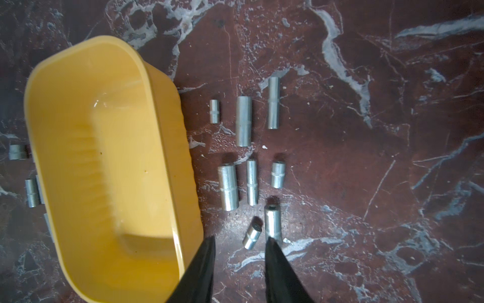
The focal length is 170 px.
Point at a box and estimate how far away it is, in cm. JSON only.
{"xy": [104, 162], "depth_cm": 24.0}
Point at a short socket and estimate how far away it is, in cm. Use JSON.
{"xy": [253, 234], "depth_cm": 18.9}
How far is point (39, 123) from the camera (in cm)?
18.9
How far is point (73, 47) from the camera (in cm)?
15.6
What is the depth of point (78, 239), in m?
0.206
